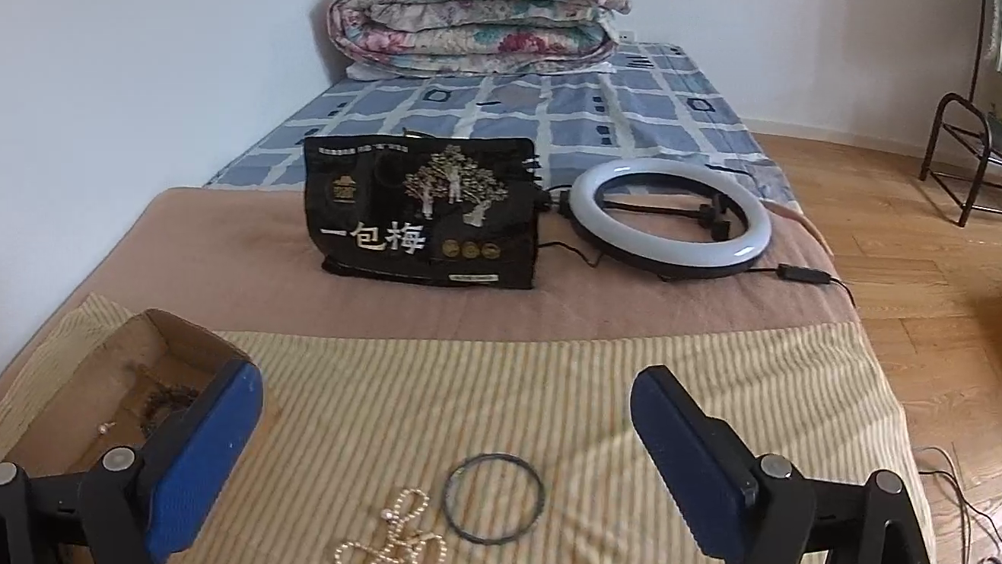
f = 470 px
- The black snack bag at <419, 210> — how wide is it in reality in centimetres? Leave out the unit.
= 14.8
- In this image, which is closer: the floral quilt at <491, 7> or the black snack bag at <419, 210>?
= black snack bag
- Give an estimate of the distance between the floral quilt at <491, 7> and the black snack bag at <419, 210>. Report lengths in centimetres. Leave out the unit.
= 78.9
